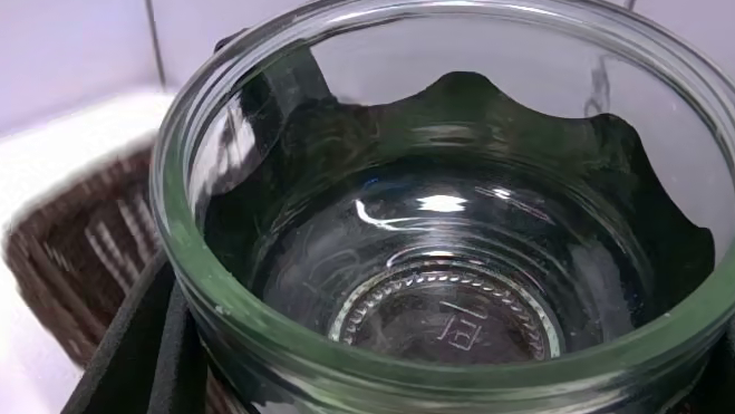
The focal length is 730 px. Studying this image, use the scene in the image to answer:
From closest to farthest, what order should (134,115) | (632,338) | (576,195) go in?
(632,338) < (576,195) < (134,115)

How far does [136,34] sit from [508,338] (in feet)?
1.764

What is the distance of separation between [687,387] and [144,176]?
0.316m

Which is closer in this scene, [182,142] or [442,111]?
[182,142]

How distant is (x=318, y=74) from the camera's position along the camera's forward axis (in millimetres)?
130

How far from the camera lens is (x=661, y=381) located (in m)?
0.082

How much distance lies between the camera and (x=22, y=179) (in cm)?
51.0

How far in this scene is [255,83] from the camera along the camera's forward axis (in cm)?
12.3

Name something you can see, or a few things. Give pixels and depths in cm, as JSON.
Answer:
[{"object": "cup", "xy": [457, 248], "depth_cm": 13.8}]

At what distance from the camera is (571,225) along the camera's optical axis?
0.131 metres

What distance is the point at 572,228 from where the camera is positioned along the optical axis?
5.14 inches

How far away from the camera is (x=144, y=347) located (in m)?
0.098

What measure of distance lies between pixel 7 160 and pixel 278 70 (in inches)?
18.56

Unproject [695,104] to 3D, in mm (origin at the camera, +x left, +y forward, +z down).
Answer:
(-49, 110, -15)

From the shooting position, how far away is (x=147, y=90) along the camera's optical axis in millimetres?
604

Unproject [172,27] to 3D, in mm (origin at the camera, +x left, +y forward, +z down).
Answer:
(147, 562, -134)

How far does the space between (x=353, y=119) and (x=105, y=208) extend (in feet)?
0.827

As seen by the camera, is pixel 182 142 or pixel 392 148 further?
pixel 392 148
